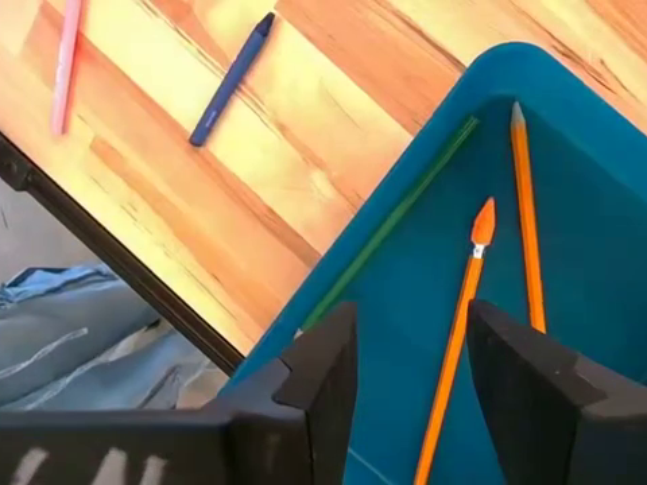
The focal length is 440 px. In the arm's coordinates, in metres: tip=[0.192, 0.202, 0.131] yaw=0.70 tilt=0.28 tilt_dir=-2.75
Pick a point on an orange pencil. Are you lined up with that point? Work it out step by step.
Orange pencil: at (485, 220)
Where the gripper would land: (463, 211)
Offset right in the image ≈ 0.012 m
Offset up in the image ≈ -0.004 m
Image right, in the arm's axes = (cos(yaw), sin(yaw)) = (cos(0.70), sin(0.70)) = (0.765, 0.644)
Image up, in the arm's axes = (-sin(yaw), cos(yaw)) = (-0.644, 0.765)
Move = offset right · image right + offset up · image up = 0.012 · (0.765, 0.644) + (-0.004) · (-0.644, 0.765) = (0.012, 0.005) m
New position = tip + move = (0.192, 0.202) + (0.012, 0.005) = (0.204, 0.207) m
Distance to move = √(0.012² + 0.005²) = 0.013 m
Lined up (within 0.02 m)? 0.013 < 0.02, so yes
